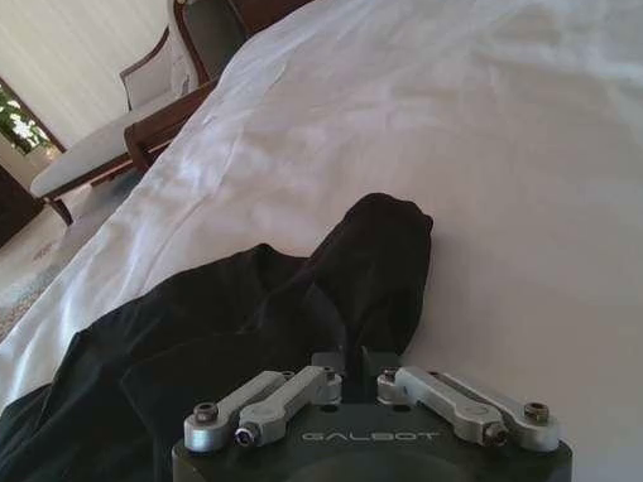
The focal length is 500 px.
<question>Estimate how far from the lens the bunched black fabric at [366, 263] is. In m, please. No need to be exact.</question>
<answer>around 0.27 m</answer>
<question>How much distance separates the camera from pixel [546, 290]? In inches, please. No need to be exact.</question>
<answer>around 10 in</answer>
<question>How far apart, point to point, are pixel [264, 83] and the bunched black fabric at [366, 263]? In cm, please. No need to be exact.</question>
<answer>around 65 cm</answer>
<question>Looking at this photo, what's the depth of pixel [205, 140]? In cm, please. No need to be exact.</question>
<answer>around 80 cm</answer>
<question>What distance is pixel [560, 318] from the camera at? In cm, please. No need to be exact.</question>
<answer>around 23 cm</answer>
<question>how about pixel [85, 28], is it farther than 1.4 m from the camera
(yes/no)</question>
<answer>yes</answer>
